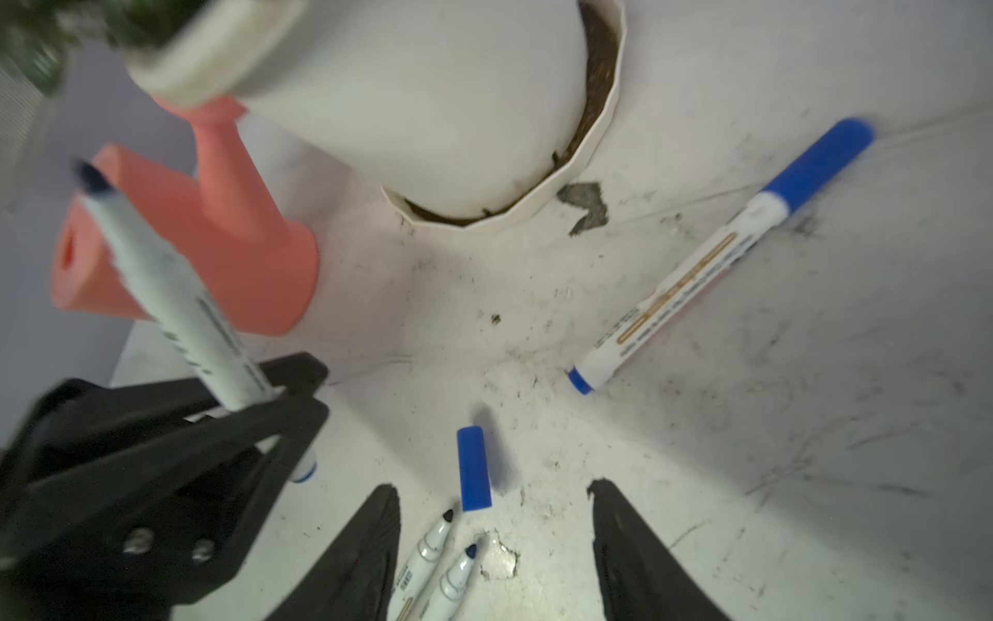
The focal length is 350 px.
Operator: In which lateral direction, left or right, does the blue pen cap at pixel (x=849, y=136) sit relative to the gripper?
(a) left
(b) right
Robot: b
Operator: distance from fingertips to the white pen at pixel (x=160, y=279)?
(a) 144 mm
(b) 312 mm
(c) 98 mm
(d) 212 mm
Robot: c
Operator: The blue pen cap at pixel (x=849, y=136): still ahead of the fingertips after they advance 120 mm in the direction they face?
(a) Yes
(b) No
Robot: b
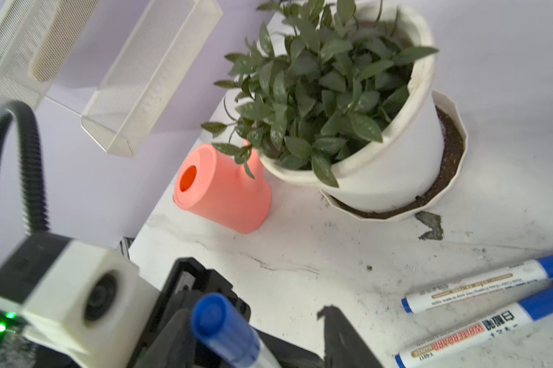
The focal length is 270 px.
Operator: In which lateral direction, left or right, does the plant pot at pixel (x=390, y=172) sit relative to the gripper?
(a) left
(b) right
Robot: b
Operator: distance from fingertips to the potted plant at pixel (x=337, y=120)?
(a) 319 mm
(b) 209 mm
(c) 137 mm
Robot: c
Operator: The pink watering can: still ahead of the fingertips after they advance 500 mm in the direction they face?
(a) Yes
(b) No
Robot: b
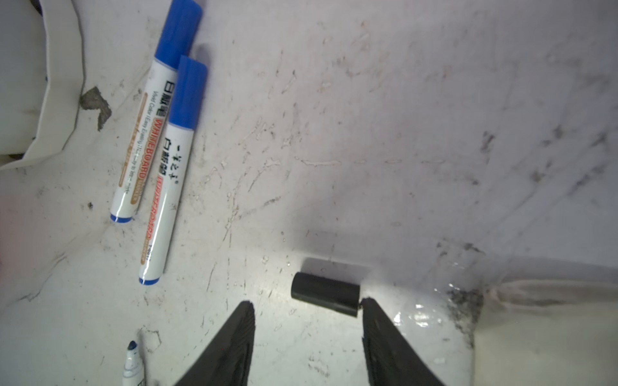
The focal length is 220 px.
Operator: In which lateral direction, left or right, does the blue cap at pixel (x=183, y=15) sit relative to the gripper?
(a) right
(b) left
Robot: b
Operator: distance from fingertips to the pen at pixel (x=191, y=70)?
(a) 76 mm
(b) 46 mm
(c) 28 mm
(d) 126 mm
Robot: d
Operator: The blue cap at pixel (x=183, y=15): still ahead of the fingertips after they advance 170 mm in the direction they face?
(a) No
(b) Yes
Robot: a
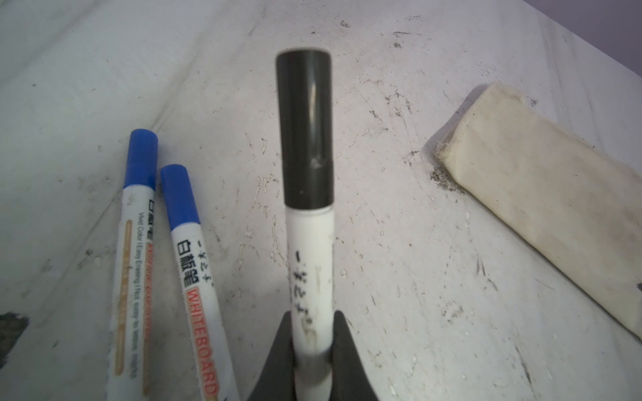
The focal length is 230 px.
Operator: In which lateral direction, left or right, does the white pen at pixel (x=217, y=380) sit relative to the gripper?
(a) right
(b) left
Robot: b
